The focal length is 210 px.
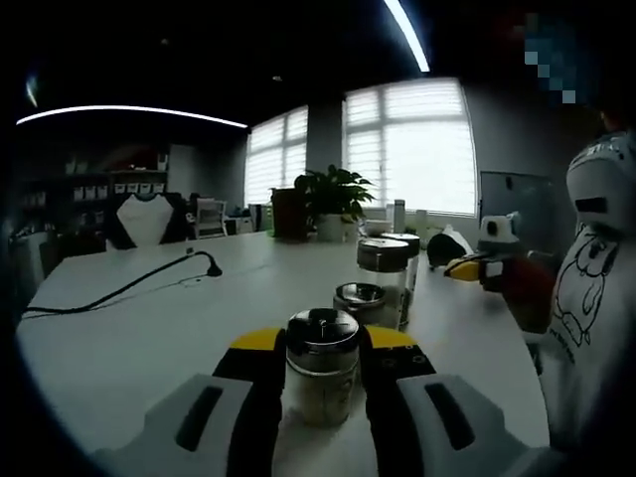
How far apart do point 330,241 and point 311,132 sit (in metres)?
2.631

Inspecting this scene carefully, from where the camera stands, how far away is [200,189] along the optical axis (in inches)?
171.72

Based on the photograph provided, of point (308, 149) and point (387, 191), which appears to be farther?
point (308, 149)

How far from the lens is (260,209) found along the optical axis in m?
1.744

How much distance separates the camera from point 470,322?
24.4 cm

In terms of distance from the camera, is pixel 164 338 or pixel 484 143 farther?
pixel 484 143

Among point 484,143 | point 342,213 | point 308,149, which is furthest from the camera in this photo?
point 308,149

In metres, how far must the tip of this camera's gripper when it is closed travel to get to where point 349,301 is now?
0.039

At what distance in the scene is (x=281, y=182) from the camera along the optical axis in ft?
11.578

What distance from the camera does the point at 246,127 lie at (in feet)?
12.615

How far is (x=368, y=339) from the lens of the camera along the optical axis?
0.091m

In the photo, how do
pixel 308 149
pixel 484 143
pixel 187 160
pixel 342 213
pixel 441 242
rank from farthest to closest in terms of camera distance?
1. pixel 187 160
2. pixel 308 149
3. pixel 484 143
4. pixel 342 213
5. pixel 441 242

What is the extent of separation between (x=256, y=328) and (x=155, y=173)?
16.616 ft

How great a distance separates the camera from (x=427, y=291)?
382mm

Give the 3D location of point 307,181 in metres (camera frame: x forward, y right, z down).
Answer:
(1.002, -0.087, -0.271)

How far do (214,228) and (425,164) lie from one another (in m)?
2.900

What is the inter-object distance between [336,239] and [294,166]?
2678mm

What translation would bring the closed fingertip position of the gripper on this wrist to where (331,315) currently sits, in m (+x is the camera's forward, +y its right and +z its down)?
(0.009, 0.007, 0.002)

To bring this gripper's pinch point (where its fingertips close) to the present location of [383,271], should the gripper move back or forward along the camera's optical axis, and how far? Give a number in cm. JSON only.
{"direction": "forward", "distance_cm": 7.2}

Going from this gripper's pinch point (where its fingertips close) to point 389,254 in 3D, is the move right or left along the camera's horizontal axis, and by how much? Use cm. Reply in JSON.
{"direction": "right", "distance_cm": 6.4}

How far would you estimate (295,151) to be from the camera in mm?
3292

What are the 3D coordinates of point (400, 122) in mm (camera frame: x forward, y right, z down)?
(2245, 959, -1441)

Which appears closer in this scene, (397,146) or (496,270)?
(496,270)

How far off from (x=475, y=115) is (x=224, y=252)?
2.736m

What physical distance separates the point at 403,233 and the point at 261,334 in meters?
1.185

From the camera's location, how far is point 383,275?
0.646 feet

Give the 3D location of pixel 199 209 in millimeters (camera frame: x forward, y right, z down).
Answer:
(2457, -1709, -372)
